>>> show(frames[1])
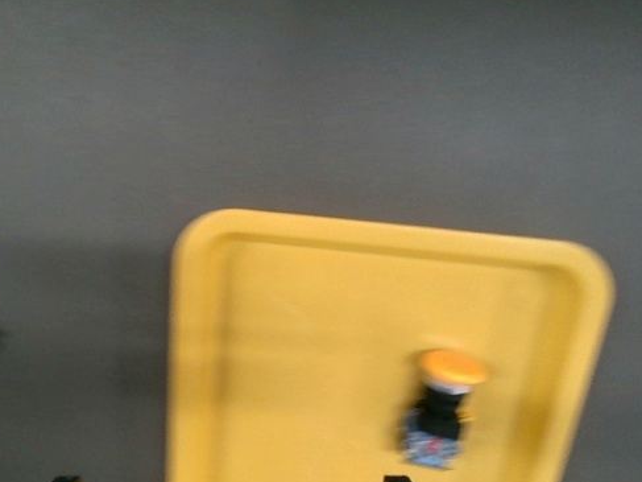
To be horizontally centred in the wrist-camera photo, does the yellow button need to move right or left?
left

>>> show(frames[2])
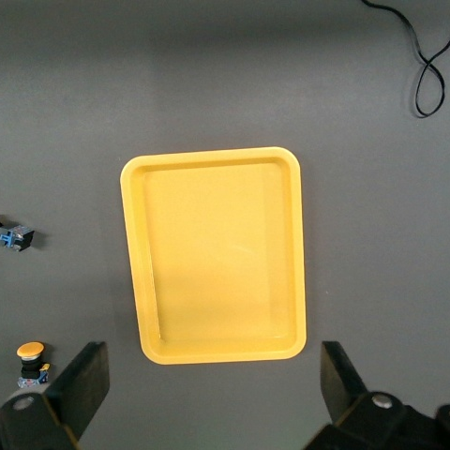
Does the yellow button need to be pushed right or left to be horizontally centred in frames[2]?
right

